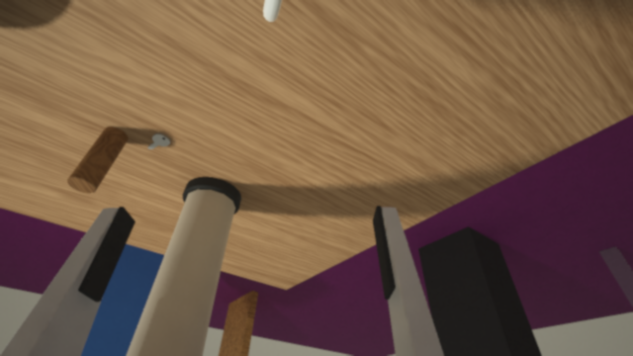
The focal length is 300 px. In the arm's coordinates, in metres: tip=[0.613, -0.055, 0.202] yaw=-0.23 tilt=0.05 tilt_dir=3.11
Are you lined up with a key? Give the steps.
Key: at (159, 140)
Spot straight below the gripper: (296, 1)
Gap right in the image ≈ -0.189 m
Gap up in the image ≈ -0.175 m
Image right, in the arm's axes = (cos(yaw), sin(yaw)) = (cos(-0.23), sin(-0.23)) = (0.974, -0.228)
Image up, in the arm's axes = (-sin(yaw), cos(yaw)) = (0.228, 0.974)
Move = gap right × image right + gap up × image up = -0.189 × (0.974, -0.228) + (-0.175) × (0.228, 0.974) = (-0.224, -0.127) m
Goal = tip + move = (0.613, -0.055) + (-0.224, -0.127) = (0.389, -0.182) m
Distance to move = √((-0.224)² + (-0.127)²) = 0.257 m
Lined up (within 0.02 m)? 0.257 ≥ 0.02, so no
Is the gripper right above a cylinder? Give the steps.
Cylinder: at (98, 160)
Spot straight below the gripper: (296, 1)
Gap right in the image ≈ -0.236 m
Gap up in the image ≈ -0.158 m
Image right, in the arm's axes = (cos(yaw), sin(yaw)) = (cos(-0.23), sin(-0.23)) = (0.974, -0.228)
Image up, in the arm's axes = (-sin(yaw), cos(yaw)) = (0.228, 0.974)
Move = gap right × image right + gap up × image up = -0.236 × (0.974, -0.228) + (-0.158) × (0.228, 0.974) = (-0.266, -0.100) m
Goal = tip + move = (0.613, -0.055) + (-0.266, -0.100) = (0.347, -0.155) m
Distance to move = √((-0.266)² + (-0.100)²) = 0.284 m
Lined up (within 0.02 m)? 0.284 ≥ 0.02, so no
